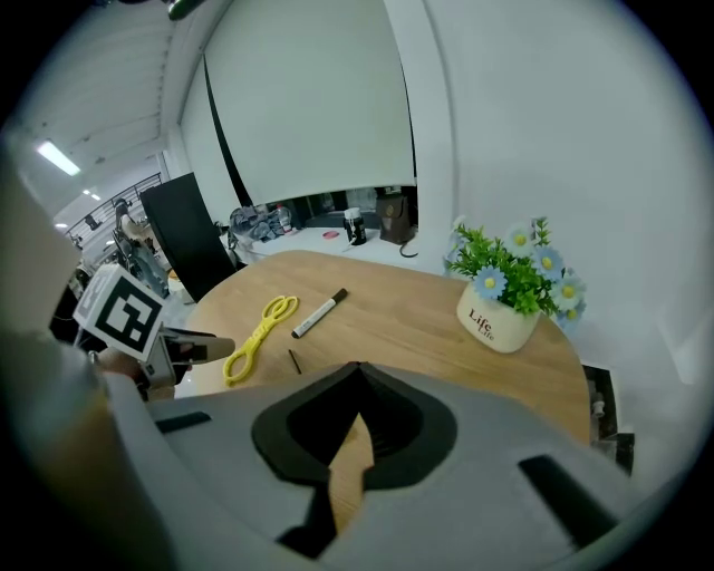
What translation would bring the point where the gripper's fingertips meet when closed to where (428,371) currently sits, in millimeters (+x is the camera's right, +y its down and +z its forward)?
(102, 72, 98)

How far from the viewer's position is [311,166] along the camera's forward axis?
733mm

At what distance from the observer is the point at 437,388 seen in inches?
2.78

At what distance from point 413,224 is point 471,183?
0.327m

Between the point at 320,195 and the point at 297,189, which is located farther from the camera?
the point at 320,195

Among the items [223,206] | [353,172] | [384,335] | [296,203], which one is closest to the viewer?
[384,335]

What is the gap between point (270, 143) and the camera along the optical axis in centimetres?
80.2

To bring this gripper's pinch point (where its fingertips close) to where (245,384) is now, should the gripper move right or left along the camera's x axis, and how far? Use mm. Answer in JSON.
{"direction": "left", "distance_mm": 181}

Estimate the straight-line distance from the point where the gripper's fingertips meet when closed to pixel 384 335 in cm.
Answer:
17.4

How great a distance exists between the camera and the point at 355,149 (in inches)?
21.82

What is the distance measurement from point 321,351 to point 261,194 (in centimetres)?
150.2

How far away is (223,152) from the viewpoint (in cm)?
112.6

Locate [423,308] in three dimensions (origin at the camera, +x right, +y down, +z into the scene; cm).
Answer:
(12.0, 5.1, 30.0)

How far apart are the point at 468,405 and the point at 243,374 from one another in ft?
1.068

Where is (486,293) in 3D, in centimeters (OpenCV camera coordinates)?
(13.6, 1.4, 15.4)

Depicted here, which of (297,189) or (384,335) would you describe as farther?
(297,189)

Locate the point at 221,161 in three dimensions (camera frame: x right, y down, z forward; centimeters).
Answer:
(-140.1, -121.9, 120.0)

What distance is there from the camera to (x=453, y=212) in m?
0.389

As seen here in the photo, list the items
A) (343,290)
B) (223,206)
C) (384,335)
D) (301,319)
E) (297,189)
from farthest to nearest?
(223,206) → (297,189) → (343,290) → (301,319) → (384,335)

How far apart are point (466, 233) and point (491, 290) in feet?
0.276

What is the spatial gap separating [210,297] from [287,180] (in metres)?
0.810

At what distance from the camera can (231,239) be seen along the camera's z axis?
1.441 m

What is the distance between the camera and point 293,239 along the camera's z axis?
1034mm

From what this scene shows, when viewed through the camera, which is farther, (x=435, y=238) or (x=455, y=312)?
(x=435, y=238)

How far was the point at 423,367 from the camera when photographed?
211 mm

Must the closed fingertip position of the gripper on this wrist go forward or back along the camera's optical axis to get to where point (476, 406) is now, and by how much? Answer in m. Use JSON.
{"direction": "back", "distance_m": 0.054}

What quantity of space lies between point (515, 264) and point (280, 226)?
4.500 feet
